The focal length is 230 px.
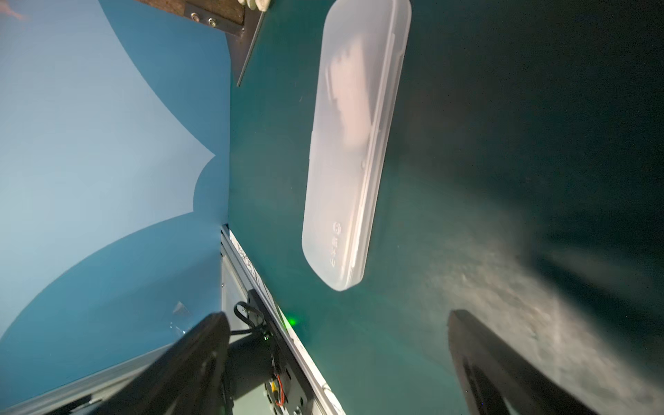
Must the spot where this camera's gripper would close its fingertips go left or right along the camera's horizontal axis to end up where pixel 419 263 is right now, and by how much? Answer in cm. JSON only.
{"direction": "right", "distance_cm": 5.3}

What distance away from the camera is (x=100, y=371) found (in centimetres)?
51.0

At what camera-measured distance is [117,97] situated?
388 millimetres

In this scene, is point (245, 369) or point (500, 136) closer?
point (500, 136)

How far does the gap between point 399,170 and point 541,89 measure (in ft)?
0.261

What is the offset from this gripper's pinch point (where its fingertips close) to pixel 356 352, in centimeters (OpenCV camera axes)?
(1.7, 8.3, 11.8)

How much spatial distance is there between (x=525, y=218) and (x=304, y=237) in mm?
176

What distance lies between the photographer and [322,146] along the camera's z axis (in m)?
0.204

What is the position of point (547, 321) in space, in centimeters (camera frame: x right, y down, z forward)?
(9.6, 5.3, 10.3)

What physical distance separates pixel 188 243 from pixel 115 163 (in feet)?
0.664

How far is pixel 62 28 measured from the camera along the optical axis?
1.098 feet

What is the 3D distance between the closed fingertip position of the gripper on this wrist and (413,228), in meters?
0.085

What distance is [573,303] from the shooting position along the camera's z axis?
97mm

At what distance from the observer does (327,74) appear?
0.629 feet

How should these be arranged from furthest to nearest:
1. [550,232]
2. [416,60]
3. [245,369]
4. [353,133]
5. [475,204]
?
[245,369], [353,133], [416,60], [475,204], [550,232]

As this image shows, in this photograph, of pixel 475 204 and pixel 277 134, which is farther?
pixel 277 134

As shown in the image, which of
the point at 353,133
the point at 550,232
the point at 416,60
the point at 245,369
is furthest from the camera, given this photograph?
the point at 245,369

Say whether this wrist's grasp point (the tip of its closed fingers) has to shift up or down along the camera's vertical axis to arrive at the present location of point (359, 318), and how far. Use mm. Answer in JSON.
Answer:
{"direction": "down", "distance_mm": 50}

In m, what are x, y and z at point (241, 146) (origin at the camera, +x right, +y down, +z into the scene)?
(-0.169, -0.084, 0.433)

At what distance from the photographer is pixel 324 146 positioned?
0.662 ft

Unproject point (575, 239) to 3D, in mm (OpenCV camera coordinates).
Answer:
(101, 17, 96)

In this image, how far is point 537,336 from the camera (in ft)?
0.348

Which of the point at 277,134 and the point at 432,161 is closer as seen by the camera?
the point at 432,161

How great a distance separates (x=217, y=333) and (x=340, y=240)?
11.5 centimetres

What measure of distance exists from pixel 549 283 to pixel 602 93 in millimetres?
74

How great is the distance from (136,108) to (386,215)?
0.474 meters

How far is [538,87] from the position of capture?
102 mm
